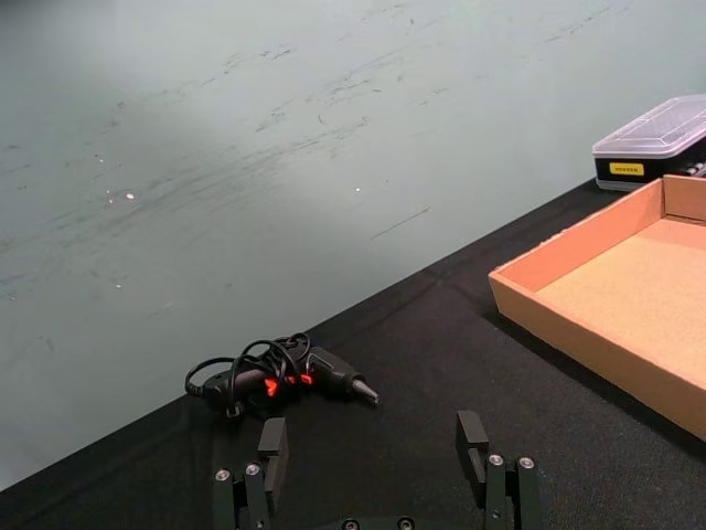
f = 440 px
Depth comparison of pixel (455, 173) and pixel (466, 512): the farther is pixel (455, 173).
Looking through the camera, pixel (147, 401) is about 72 centimeters away.
Measured from the camera, pixel (95, 75) sits behind pixel (210, 417) by 18 centimeters.
For pixel (291, 295) versus pixel (536, 392), closer to the camera is pixel (536, 392).
